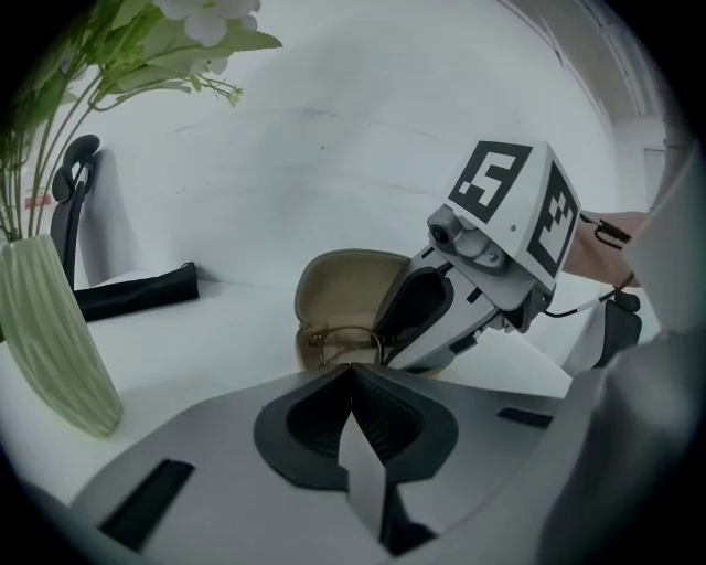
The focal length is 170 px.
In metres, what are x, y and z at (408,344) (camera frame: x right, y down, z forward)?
(0.046, 0.052, 0.128)

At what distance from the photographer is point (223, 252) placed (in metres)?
0.26

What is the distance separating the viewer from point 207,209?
23.2cm

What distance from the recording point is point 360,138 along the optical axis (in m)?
0.22

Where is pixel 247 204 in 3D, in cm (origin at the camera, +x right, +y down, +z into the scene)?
(-17.9, -13.1, 24.2)

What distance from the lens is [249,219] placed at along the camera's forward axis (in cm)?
25.1

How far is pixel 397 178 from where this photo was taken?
250mm

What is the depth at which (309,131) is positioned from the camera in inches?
8.25

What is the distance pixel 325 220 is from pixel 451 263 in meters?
0.21

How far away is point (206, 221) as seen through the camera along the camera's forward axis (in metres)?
0.24

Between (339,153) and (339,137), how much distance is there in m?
0.03

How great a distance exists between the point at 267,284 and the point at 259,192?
0.541 feet

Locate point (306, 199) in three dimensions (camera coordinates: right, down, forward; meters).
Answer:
(-0.076, -0.135, 0.251)

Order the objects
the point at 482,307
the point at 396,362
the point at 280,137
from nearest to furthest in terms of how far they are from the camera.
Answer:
the point at 482,307
the point at 396,362
the point at 280,137

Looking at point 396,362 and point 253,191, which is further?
point 253,191

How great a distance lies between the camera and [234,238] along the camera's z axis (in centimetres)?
25.9

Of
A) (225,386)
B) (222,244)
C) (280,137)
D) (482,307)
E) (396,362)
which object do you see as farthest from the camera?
(222,244)

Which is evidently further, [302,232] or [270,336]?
[302,232]

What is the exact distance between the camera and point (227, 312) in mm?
238

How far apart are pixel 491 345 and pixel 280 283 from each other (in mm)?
484

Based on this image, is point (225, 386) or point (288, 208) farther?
point (288, 208)

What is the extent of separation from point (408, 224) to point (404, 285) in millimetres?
169

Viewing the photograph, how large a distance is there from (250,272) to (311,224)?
0.479ft
